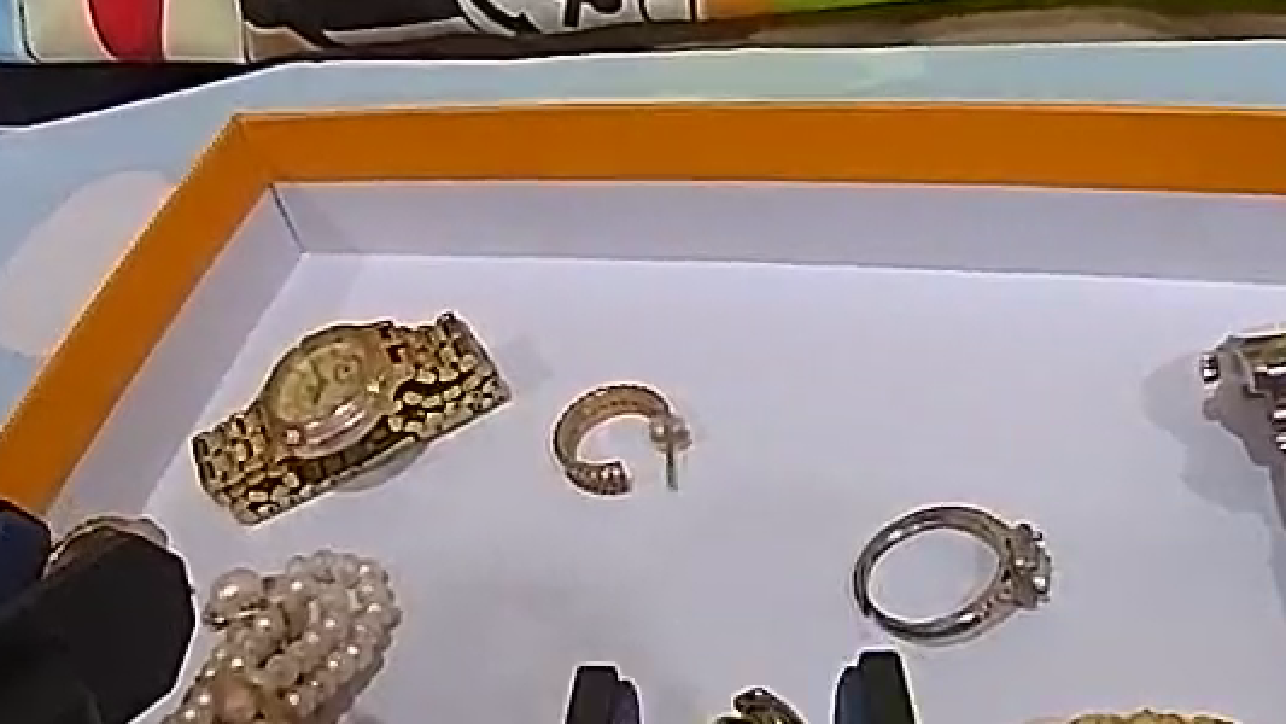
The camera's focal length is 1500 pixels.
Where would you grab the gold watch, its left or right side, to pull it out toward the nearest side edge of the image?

left

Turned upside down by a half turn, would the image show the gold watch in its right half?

yes

